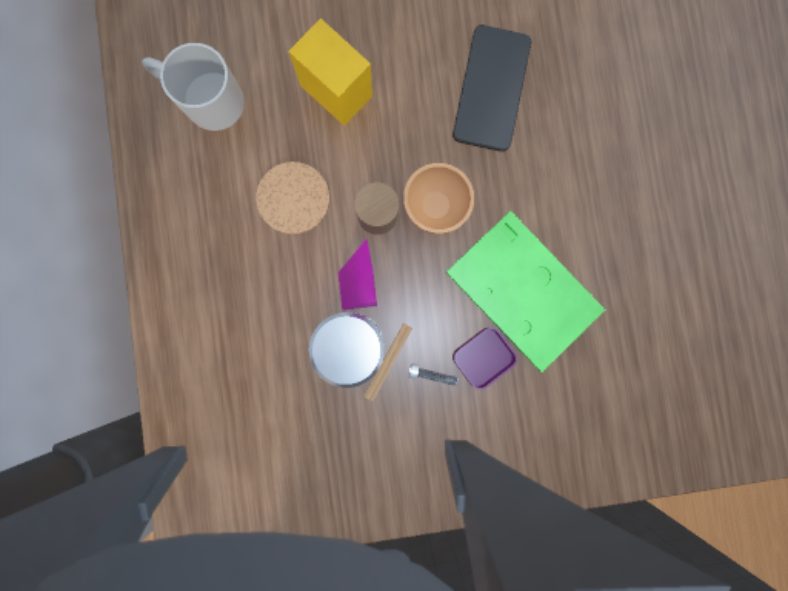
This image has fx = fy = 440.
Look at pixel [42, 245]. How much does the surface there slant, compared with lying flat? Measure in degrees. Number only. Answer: 90
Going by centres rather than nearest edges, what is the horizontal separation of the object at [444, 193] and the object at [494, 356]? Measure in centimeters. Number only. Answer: 19.7
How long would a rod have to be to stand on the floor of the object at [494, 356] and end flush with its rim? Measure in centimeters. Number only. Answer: 1.5
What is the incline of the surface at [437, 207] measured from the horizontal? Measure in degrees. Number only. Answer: 1
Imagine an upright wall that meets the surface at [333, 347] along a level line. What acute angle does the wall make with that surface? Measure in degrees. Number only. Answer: 90
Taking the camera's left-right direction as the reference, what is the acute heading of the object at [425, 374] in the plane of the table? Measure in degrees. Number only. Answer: 13
